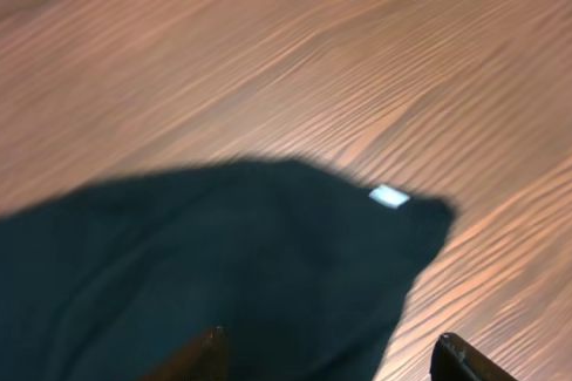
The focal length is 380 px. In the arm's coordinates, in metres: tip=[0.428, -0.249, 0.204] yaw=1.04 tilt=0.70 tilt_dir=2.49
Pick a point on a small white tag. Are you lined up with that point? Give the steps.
Small white tag: pixel (385, 195)
Where the gripper would land, going straight down: (303, 316)
Offset right in the image ≈ 0.066 m
Offset up in the image ≈ 0.099 m
Image right, in the arm's axes = (cos(yaw), sin(yaw)) = (cos(1.04), sin(1.04)) = (0.506, 0.862)
Image up, in the arm's axes = (-sin(yaw), cos(yaw)) = (-0.862, 0.506)
Move = offset right × image right + offset up × image up = 0.066 × (0.506, 0.862) + 0.099 × (-0.862, 0.506) = (-0.052, 0.107) m
Goal = tip + move = (0.428, -0.249) + (-0.052, 0.107) = (0.376, -0.142) m
Length of the move = √((-0.052)² + 0.107²) = 0.119 m
Lined up (within 0.02 m)? 0.119 ≥ 0.02, so no
